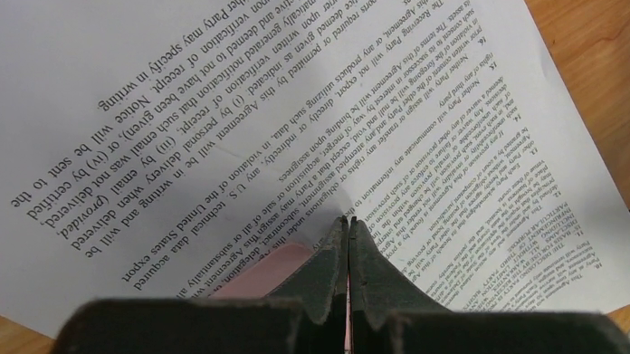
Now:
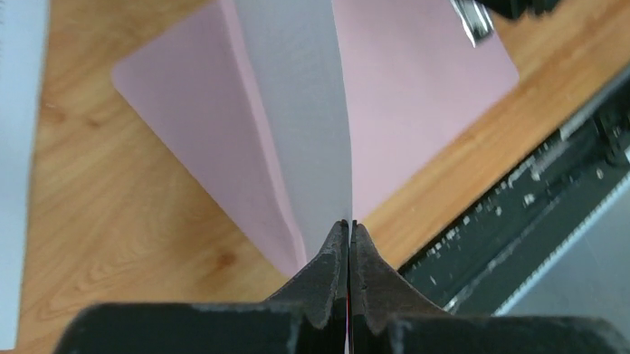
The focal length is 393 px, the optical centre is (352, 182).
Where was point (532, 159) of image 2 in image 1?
out of view
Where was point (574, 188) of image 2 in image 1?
out of view
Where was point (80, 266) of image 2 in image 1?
out of view
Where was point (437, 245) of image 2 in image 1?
out of view
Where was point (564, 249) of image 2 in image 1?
out of view
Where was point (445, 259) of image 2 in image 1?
out of view
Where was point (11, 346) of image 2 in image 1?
out of view
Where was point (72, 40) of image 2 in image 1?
out of view
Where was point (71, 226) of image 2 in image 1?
out of view
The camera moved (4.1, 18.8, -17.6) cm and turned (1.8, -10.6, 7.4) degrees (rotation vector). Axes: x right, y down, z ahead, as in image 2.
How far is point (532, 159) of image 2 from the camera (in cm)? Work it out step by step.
In image 1: out of view, so can't triangulate
Estimated depth ≈ 43.3 cm
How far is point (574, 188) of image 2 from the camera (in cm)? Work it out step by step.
In image 1: out of view, so can't triangulate
Estimated depth ≈ 45.9 cm
